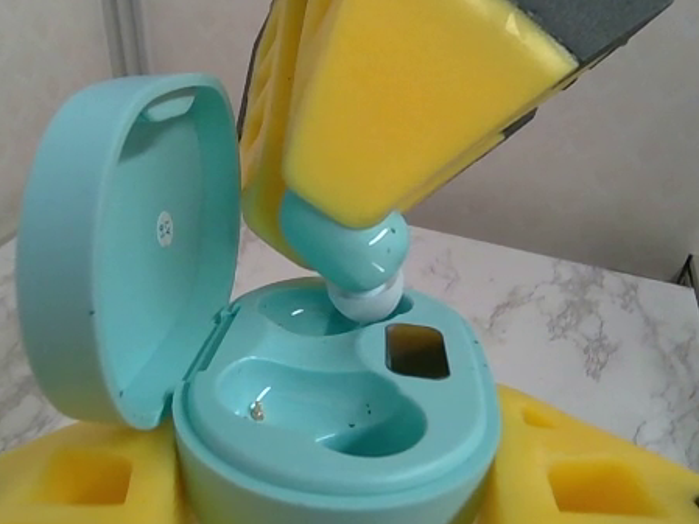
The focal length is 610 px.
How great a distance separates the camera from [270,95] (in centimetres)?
10.9

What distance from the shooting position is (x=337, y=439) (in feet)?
0.238

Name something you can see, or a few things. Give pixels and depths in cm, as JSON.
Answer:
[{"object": "open teal case", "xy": [335, 465], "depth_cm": 5.9}, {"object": "teal bud", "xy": [343, 244], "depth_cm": 8.7}]

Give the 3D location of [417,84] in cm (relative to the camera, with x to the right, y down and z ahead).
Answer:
(0.9, -2.3, 7.8)

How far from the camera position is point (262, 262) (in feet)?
2.120

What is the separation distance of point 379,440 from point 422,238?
0.641 meters

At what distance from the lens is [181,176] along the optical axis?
9.1 cm

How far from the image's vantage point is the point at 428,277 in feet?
2.106

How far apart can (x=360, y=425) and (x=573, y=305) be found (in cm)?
58.8

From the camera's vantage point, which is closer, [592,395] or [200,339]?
[200,339]

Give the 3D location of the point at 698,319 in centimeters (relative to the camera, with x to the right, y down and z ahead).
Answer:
(34.4, 5.6, 61.1)

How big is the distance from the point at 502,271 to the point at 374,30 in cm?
60.8

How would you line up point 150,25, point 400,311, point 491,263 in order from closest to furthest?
point 400,311 → point 491,263 → point 150,25

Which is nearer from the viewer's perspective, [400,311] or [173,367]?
[173,367]

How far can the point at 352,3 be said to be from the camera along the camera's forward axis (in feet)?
0.247

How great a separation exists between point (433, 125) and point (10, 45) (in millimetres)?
697

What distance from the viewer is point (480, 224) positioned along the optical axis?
2.578 feet

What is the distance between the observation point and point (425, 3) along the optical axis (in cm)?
7.5
